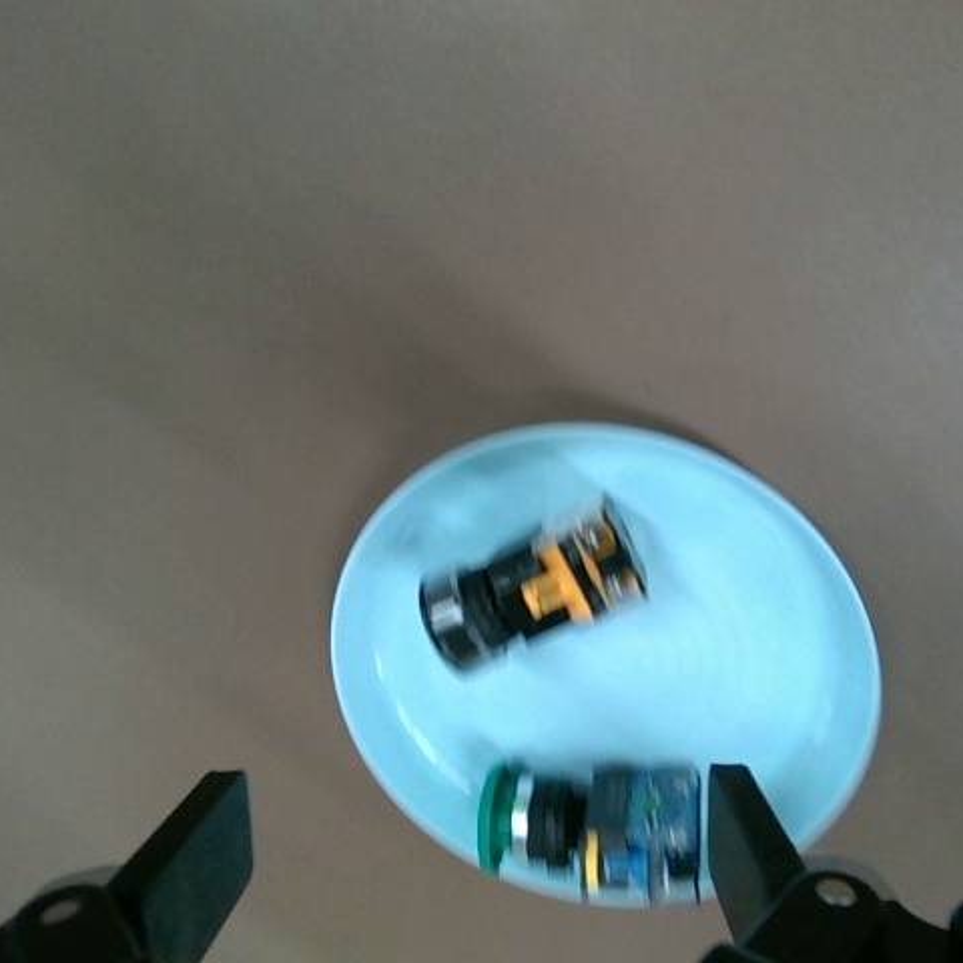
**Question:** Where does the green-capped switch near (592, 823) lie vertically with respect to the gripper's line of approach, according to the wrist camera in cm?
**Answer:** Looks like 6.2 centimetres down.

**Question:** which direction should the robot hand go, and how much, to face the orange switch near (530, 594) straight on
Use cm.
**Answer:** Adjust 1.0 centimetres right and 2.5 centimetres up.

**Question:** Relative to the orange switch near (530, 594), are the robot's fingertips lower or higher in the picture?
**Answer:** In the picture, the robot's fingertips appear lower than the orange switch near (530, 594).

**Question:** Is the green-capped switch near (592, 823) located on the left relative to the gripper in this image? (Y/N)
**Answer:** N

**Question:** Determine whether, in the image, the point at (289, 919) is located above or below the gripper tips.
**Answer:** In the image, the point at (289, 919) is below the gripper tips.

